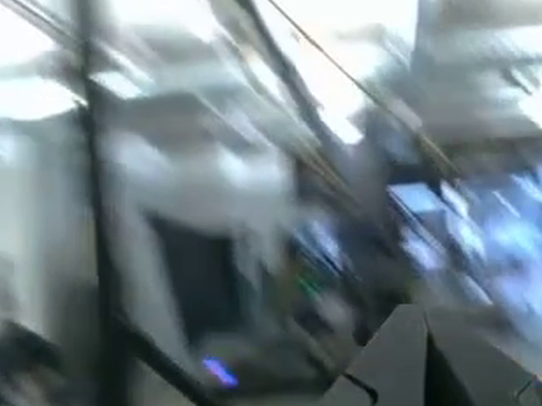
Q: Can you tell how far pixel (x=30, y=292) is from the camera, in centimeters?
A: Depth: 364 cm.
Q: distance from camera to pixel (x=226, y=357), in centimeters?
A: Depth: 377 cm.
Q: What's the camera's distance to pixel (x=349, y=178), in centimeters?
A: About 384 cm from the camera.
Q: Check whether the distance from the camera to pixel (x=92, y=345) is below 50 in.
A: Yep
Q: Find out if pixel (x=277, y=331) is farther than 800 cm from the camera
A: Nope
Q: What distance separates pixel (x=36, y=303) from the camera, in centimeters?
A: It's about 362 cm away.
